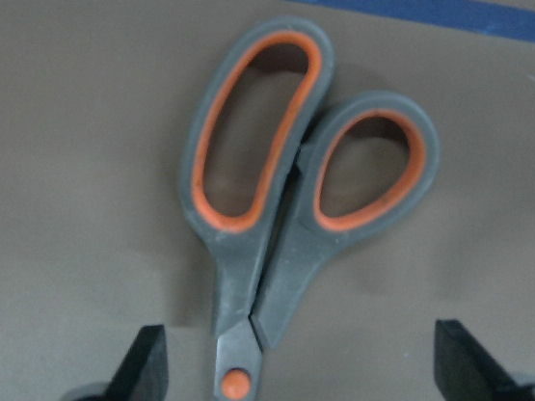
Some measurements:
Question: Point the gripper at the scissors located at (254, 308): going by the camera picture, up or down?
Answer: Up.

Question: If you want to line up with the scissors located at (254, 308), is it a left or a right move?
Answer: Left.

